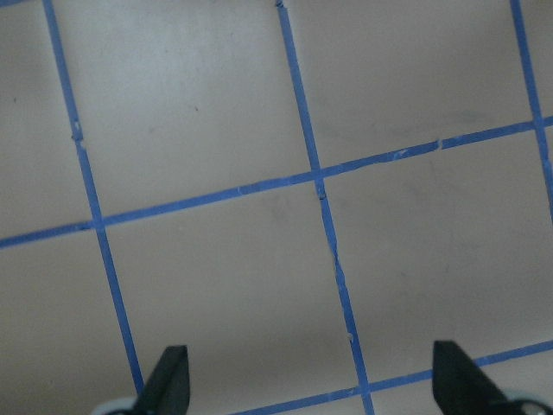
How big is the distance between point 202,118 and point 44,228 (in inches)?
8.25

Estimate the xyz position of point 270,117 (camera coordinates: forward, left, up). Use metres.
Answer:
(0.428, 0.008, 0.096)

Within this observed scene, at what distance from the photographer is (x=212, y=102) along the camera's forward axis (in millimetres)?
428

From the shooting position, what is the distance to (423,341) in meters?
0.439

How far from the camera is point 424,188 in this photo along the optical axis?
0.430 meters

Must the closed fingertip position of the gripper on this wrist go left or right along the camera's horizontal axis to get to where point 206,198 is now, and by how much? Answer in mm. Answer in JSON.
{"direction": "left", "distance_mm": 89}

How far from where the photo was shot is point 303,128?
1.405ft

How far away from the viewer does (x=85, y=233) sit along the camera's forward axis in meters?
0.436

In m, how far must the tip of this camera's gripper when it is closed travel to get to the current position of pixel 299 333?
0.291

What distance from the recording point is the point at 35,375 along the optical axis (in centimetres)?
44.4

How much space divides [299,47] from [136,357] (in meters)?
0.379

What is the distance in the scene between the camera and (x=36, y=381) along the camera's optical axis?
0.445m

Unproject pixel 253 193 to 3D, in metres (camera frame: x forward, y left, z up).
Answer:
(0.432, 0.027, 0.015)

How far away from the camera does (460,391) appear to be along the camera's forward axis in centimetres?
12.3

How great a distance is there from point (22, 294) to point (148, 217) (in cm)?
16.4

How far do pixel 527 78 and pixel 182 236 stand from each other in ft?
1.326

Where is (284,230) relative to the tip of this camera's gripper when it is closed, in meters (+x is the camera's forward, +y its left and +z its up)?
(0.274, 0.005, 0.033)

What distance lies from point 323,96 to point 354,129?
0.048 m

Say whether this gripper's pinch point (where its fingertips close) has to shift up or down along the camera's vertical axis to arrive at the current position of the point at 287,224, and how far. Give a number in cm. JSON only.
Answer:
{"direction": "up", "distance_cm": 4.0}

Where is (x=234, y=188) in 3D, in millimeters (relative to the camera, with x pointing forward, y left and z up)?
(432, 47, 20)

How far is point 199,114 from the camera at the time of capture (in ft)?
1.406

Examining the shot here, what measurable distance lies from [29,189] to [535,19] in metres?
0.569
